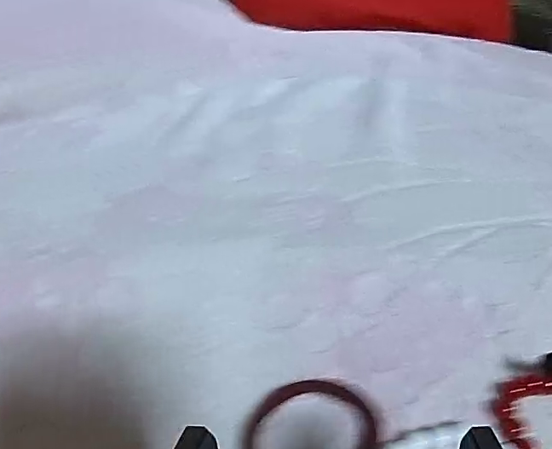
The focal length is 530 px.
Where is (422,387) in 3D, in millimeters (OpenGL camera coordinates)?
(57, -63, -193)

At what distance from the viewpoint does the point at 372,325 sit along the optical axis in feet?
0.71

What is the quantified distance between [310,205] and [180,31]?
0.27 m

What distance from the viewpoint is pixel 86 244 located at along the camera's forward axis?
0.26 meters

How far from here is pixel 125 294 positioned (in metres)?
0.23

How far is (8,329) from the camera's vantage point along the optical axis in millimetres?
218

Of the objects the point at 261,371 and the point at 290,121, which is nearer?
the point at 261,371

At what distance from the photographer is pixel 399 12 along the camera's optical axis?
2.086ft

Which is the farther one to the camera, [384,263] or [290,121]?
[290,121]

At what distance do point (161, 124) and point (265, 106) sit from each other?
7.8 cm

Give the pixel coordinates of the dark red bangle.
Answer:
(314, 440)

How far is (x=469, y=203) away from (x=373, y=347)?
4.91 inches

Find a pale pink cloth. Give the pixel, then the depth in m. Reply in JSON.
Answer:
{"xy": [182, 197], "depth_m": 0.291}

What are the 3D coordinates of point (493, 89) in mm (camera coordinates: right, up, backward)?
(191, 128, -434)

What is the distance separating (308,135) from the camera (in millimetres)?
346

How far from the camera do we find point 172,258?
250 millimetres

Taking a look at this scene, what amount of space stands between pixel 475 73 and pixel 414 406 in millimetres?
372

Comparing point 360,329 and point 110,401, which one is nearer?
point 110,401

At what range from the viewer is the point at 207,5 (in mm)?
502
